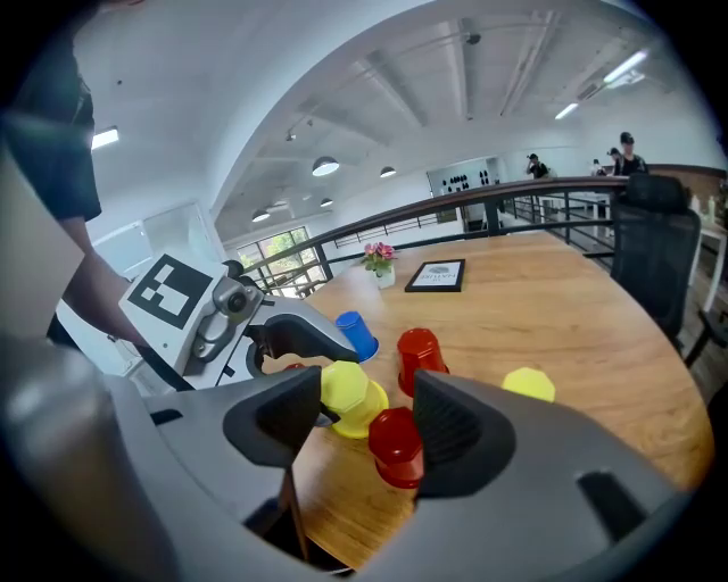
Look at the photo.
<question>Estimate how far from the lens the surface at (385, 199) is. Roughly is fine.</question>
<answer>574 cm</answer>
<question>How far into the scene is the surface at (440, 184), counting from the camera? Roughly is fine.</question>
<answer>532 cm</answer>
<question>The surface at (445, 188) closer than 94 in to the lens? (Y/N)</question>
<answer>N</answer>
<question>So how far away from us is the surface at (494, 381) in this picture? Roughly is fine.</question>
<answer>18 cm</answer>
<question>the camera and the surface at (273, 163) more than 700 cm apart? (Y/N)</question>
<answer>N</answer>
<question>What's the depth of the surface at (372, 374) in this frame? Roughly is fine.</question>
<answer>26 cm</answer>
